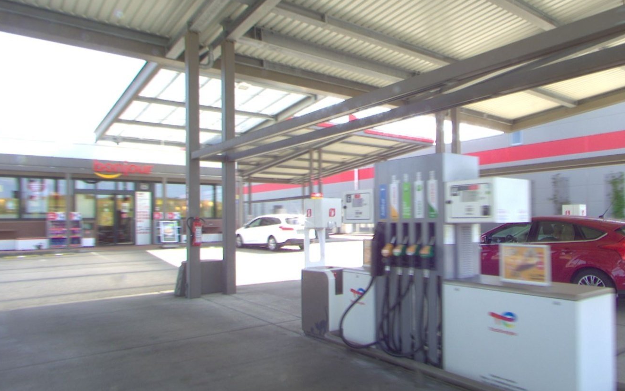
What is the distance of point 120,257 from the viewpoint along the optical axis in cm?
1690

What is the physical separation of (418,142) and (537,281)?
28.0m

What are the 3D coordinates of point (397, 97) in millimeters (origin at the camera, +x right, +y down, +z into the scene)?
(817, -897, 4418)

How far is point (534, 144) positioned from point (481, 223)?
30.8 metres

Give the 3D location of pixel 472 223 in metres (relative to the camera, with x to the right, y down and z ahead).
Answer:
(1.36, 0.23, 3.83)

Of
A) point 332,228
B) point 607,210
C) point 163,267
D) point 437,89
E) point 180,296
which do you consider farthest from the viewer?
point 607,210

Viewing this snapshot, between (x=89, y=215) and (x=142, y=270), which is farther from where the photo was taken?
(x=89, y=215)

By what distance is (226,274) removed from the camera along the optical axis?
29.5 feet

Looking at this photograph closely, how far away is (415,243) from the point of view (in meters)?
4.35

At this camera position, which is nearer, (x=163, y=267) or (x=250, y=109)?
(x=163, y=267)

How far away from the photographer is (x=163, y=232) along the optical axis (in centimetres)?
2088

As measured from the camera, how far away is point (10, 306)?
26.6ft

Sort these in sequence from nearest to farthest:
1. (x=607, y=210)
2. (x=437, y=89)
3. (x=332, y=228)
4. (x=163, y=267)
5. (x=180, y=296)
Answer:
(x=437, y=89) < (x=332, y=228) < (x=180, y=296) < (x=163, y=267) < (x=607, y=210)

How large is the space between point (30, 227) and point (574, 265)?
2003cm

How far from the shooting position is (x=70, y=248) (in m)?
19.1

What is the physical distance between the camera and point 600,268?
6.96 meters

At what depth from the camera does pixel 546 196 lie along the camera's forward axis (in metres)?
30.1

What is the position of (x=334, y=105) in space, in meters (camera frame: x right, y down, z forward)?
(0.26, -0.96, 5.20)

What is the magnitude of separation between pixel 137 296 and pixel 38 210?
14.0m

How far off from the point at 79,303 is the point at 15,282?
4007mm

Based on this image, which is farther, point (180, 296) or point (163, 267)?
point (163, 267)

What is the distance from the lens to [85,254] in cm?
1794

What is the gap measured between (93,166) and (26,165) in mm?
2422
